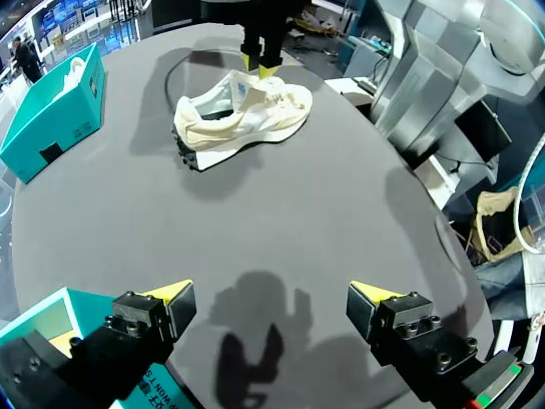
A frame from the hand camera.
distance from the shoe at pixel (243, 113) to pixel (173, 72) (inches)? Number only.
15.1
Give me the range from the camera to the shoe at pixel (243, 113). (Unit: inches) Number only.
12.0
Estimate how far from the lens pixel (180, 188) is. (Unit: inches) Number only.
12.9
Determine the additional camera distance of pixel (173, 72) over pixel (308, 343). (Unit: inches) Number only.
9.0
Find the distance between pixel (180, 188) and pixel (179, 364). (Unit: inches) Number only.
10.7
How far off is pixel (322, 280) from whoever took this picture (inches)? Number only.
11.5
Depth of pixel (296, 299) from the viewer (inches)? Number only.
10.9
